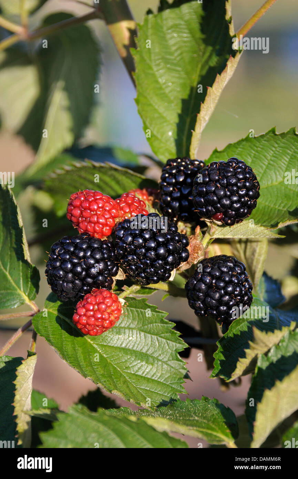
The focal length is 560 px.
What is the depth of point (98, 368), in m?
0.176
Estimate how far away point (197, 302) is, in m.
0.172
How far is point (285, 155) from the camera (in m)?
0.191
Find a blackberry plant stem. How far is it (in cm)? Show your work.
Position in the image: (168, 288)
Endpoints: (146, 285), (186, 293)
Apparent size = √((186 − 146)² + (293 − 285)²) = 41 px
Actual size ≈ 1.3 cm
Depth = focal length × actual size ÷ apparent size = 560 × 1.3 ÷ 41 = 17.8 cm
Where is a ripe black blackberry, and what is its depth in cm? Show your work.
Position in the image: (80, 266)
Endpoints: (47, 279), (114, 253)
Apparent size = √((114 − 47)² + (279 − 253)²) = 72 px
Actual size ≈ 2.2 cm
Depth = focal length × actual size ÷ apparent size = 560 × 2.2 ÷ 72 = 17.1 cm
